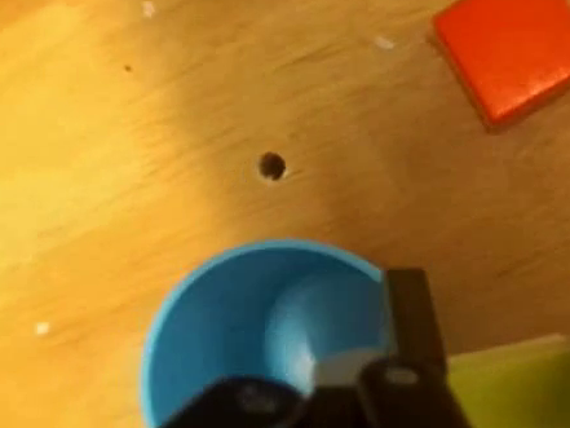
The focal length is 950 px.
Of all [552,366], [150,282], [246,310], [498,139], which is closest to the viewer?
[552,366]

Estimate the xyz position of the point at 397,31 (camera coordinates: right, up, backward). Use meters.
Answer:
(0.038, 0.061, -0.320)

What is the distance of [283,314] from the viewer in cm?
29.9

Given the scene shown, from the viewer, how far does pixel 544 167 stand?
30.7 centimetres

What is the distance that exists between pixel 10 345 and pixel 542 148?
204 millimetres

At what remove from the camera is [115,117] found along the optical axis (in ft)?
1.132

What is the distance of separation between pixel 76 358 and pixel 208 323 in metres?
0.100

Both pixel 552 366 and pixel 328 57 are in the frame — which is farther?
pixel 328 57

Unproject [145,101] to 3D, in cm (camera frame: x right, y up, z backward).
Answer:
(-4.9, 3.9, -34.2)

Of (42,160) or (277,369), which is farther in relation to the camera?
(42,160)

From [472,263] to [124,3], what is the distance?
15.2 cm

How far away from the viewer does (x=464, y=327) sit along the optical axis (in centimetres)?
31.3

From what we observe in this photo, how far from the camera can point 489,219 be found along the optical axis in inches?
12.26

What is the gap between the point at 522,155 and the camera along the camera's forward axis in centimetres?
30.9

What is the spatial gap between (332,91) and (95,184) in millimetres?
93

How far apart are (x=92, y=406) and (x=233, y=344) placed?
8.7 centimetres

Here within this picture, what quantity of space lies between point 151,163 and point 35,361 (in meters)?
0.085

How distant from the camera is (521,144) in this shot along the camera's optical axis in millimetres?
309

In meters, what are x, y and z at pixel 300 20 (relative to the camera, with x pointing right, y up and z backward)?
(0.006, 0.066, -0.328)

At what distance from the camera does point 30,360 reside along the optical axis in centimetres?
35.4

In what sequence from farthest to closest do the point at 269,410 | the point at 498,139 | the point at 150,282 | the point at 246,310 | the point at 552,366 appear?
the point at 150,282 > the point at 498,139 > the point at 246,310 > the point at 552,366 > the point at 269,410

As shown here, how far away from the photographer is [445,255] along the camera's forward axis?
1.033ft

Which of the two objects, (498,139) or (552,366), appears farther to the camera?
(498,139)
